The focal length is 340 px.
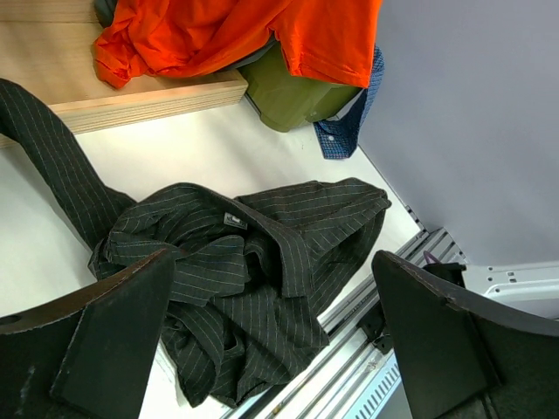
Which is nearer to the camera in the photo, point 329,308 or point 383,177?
point 329,308

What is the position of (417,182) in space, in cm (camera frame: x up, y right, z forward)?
(7.7, 34.2, 85.1)

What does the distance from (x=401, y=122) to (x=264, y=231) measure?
1.863 feet

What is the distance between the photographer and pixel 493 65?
0.65 meters

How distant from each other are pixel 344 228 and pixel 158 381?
29.7 centimetres

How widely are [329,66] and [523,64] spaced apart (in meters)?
0.39

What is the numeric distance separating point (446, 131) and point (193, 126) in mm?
549

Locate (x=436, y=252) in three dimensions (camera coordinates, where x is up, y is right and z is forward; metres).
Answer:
(-0.094, 0.364, 0.793)

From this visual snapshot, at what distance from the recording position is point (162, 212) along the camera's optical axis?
0.41 metres

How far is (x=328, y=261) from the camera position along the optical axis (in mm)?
613

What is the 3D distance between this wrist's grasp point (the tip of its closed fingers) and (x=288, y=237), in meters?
0.26

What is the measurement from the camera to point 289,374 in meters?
0.45

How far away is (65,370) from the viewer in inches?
2.81

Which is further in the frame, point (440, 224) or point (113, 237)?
point (440, 224)

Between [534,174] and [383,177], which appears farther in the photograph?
[383,177]

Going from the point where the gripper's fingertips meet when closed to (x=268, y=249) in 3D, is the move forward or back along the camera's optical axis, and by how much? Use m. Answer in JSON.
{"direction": "forward", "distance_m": 0.281}

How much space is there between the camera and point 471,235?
0.81 meters

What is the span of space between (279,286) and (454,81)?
1.886ft

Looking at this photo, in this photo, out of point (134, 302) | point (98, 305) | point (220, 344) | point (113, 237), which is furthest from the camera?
point (220, 344)

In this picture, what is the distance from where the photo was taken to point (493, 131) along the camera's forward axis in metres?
0.69

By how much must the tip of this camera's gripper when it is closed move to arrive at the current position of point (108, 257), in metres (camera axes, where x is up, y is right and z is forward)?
(-0.028, -0.179, 0.207)

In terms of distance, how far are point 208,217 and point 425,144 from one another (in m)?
0.59

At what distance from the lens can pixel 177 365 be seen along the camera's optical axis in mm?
405

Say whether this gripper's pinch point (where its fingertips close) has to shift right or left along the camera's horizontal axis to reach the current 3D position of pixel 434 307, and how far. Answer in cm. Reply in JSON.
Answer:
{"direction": "right", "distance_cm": 4.5}

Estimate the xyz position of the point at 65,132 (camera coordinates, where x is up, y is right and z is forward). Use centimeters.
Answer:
(10.7, -28.5, 44.7)

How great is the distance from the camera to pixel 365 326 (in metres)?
0.58

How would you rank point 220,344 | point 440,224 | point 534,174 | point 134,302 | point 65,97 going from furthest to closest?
point 440,224 > point 534,174 > point 65,97 > point 220,344 > point 134,302
